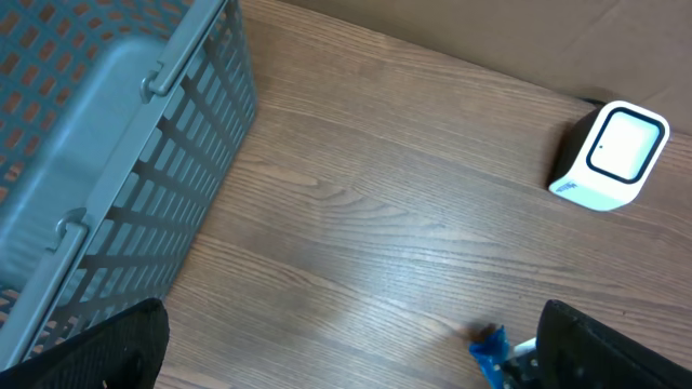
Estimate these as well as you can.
**Which is further into the scene, the surface at x=660, y=147 or the surface at x=141, y=276? Format: JSON**
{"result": "surface at x=660, y=147"}

**Which is further into the scene, the surface at x=636, y=59 or the surface at x=94, y=332? Format: JSON**
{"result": "surface at x=636, y=59"}

**Estimate the camera's range to the surface at x=68, y=152. (Unit: mm) Format: JSON**
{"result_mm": 472}

**Could you tell me how far apart the surface at x=675, y=253 and the surface at x=660, y=147 really are (mm)? Format: JSON**
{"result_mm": 172}

**How far off is the surface at x=94, y=332 from the surface at x=68, y=152 (mm)? Format: JSON**
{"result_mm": 525}

**Find the distance between the surface at x=675, y=253 and the camera. (Unit: mm) Format: JSON**
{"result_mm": 492}

